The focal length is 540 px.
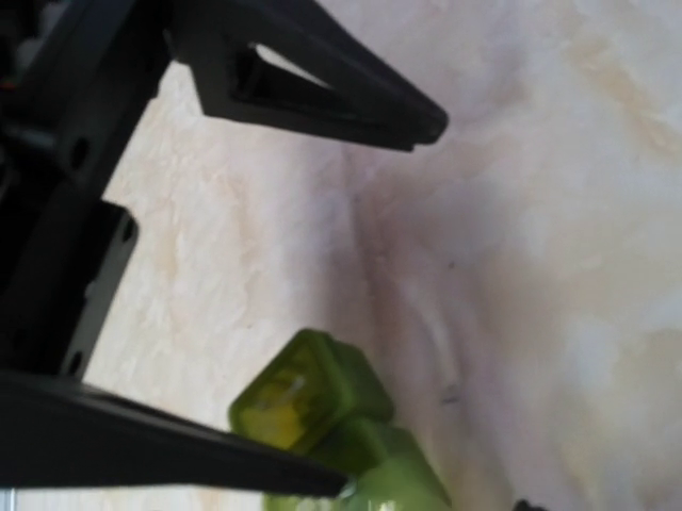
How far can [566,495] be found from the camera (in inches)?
4.29

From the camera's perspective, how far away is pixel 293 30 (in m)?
0.120

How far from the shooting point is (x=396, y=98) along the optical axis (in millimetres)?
131

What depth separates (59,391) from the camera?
92 mm

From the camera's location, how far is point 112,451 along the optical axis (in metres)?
0.089

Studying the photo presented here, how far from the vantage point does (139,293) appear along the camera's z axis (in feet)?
0.856

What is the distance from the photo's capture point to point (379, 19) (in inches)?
8.09

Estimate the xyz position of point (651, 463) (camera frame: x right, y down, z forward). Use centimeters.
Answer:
(6.6, 4.3, 10.0)

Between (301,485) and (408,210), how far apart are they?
0.091m

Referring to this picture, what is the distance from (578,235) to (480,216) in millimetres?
29

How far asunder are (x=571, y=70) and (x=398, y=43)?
2.86 inches

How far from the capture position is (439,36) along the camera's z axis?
180 millimetres

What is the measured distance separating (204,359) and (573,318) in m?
0.141

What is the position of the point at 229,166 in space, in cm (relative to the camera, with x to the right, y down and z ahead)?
(-4.8, -4.1, 24.2)

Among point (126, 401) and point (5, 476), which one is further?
point (126, 401)

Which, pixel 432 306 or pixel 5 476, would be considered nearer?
pixel 5 476

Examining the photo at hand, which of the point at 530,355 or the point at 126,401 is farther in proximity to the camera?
the point at 530,355

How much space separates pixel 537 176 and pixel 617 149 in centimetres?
2.2

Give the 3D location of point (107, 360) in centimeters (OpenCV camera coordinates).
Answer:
(-11.7, 5.3, 26.3)

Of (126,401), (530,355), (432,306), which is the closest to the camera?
(126,401)

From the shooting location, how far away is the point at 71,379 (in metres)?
0.124

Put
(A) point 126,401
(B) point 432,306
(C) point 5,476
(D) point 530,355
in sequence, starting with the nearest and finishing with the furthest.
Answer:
(C) point 5,476 < (A) point 126,401 < (D) point 530,355 < (B) point 432,306

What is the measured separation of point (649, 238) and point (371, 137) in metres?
0.079
